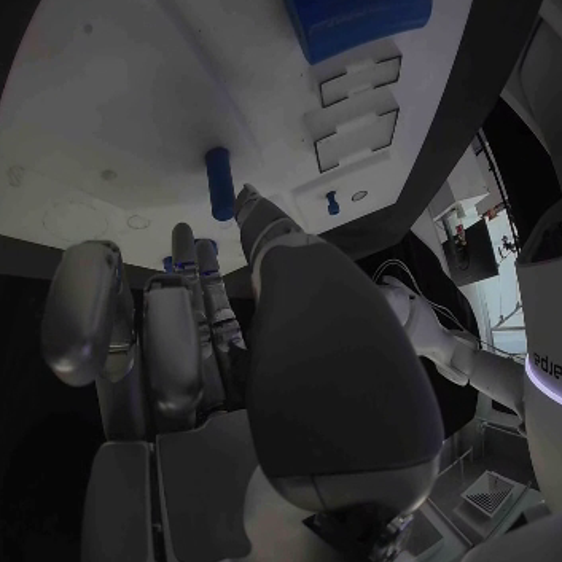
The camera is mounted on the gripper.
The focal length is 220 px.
Give the depth of point (360, 230) relative to the camera. Give it in cm. Digits only.
Answer: 43
i need the depth for point (257, 85)
Give it in cm. Digits only.
Answer: 11
For this image, determine the depth of point (279, 182). Give it in cm. Digits only.
Answer: 20
Between point (257, 85) and point (134, 261), how far is it (cm)? Digits only.
Answer: 23
What's the camera's distance to point (134, 261) (cm)? Digits only.
Answer: 24
How far is it from point (316, 223) over to point (346, 244) (cm)? Digits only.
Answer: 20
distance camera point (316, 223)
Give it in cm. Digits only.
Answer: 32
depth from camera for point (191, 153)
Give it in cm. Digits only.
Answer: 12
